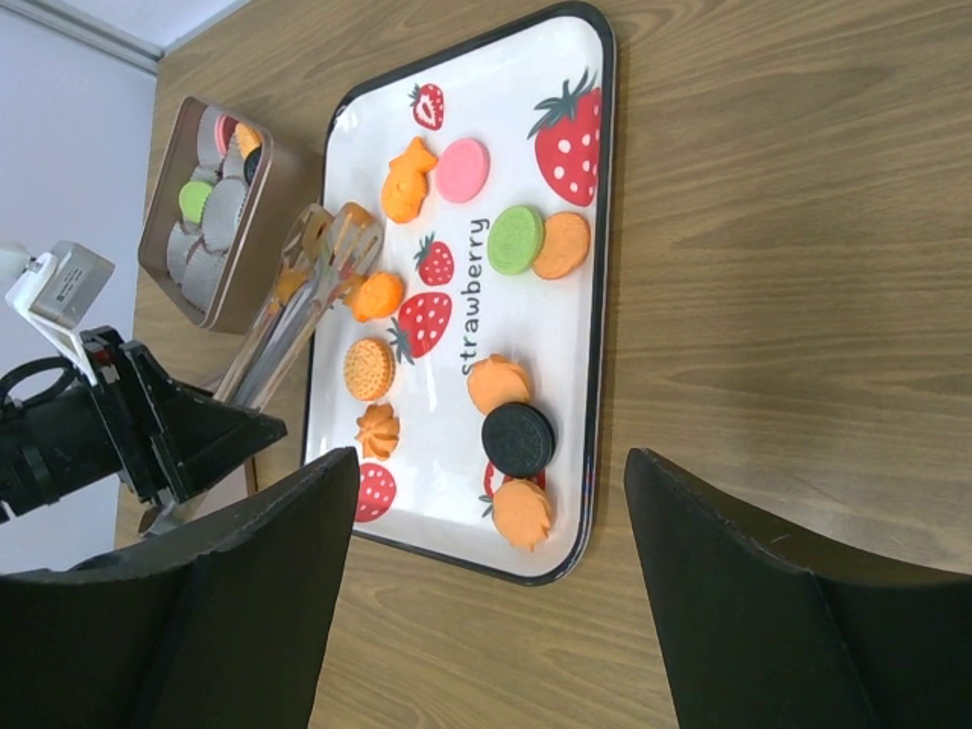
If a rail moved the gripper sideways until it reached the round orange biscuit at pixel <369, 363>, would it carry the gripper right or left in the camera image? left
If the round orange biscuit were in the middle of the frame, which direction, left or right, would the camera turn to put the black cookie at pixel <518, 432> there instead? right
